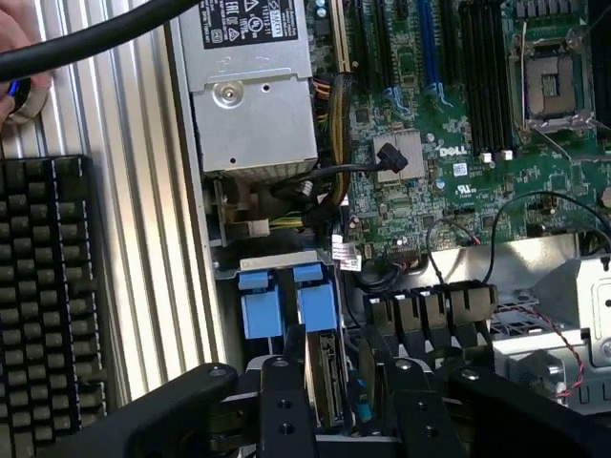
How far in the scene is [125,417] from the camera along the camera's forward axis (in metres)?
0.081

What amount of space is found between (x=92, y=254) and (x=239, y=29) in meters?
0.259

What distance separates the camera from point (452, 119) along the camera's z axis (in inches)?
14.00

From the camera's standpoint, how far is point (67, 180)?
13.32 inches

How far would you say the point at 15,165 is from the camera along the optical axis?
32.8cm

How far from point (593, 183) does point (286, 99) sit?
339mm

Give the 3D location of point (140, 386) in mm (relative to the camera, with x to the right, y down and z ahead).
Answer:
(-167, 157, 380)

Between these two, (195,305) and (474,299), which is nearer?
(474,299)

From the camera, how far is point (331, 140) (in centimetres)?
27.1

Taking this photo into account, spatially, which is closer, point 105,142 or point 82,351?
point 82,351

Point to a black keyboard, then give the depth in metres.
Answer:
[48,316], 0.333 metres

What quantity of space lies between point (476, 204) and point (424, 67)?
0.459ft

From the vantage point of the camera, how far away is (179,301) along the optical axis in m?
0.374

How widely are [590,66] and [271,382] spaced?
432mm

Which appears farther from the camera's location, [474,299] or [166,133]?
[166,133]

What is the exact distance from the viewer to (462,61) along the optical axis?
350 mm

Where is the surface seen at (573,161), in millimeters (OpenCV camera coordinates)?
(263, -70, 364)

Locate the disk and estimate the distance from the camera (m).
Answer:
(325, 377), 0.229 m

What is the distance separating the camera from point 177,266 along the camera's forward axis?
372mm
